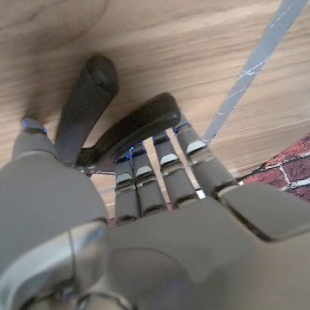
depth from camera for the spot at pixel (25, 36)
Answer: Approximately 6.5 centimeters.
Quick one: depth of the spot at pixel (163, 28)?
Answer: Approximately 8.4 centimeters.
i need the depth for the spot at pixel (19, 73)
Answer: Roughly 7.4 centimeters.
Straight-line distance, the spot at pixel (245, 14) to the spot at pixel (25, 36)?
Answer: roughly 9.3 centimeters
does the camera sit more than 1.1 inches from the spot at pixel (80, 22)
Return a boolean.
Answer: True
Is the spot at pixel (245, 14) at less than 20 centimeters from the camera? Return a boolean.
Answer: True
